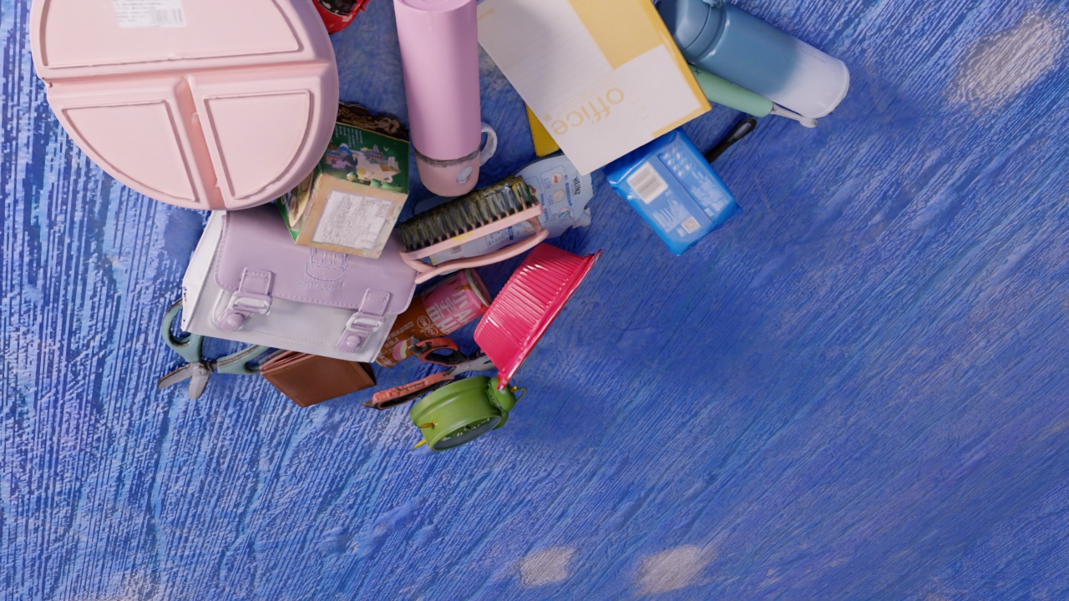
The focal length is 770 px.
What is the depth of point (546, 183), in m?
0.794
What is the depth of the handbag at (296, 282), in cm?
76.6
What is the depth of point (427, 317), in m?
0.847
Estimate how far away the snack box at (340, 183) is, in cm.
69.0
